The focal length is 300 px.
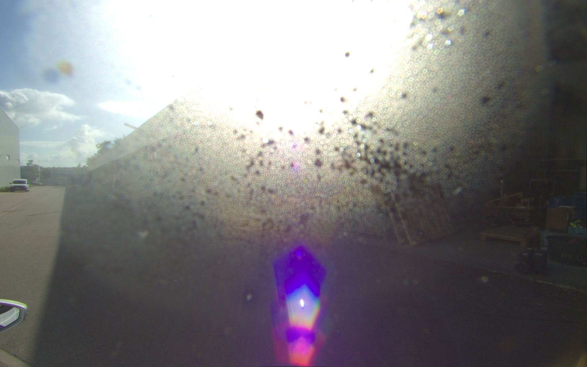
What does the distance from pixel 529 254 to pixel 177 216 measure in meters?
10.5

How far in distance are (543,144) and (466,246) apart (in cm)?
1354

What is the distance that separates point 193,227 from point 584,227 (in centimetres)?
871

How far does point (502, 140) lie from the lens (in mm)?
16668

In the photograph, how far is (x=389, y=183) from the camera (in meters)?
6.21

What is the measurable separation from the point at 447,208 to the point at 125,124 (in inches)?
873

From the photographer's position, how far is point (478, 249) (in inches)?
221

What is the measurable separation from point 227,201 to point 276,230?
8.58 metres

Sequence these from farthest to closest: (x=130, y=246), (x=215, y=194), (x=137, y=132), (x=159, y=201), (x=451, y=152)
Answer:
1. (x=137, y=132)
2. (x=159, y=201)
3. (x=215, y=194)
4. (x=451, y=152)
5. (x=130, y=246)

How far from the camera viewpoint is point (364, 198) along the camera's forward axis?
7.44 metres

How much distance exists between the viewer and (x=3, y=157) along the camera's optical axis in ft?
178

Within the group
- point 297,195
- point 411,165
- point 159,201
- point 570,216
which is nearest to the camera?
point 570,216

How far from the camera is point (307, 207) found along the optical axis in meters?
10.8

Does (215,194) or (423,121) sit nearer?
(215,194)

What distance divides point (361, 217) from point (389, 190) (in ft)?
2.91

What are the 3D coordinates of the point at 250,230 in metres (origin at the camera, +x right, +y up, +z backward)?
(-1.09, -0.98, -7.47)

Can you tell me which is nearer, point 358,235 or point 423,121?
point 358,235

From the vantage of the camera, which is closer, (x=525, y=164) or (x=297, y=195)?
(x=297, y=195)

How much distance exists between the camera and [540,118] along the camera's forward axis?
49.8 ft

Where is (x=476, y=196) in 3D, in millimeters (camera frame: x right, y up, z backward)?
(7628, -307, -12527)

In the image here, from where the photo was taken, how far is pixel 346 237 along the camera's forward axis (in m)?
7.01

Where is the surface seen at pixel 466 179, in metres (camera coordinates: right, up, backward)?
(7.20, 0.37, -12.51)

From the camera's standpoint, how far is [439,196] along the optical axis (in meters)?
7.35
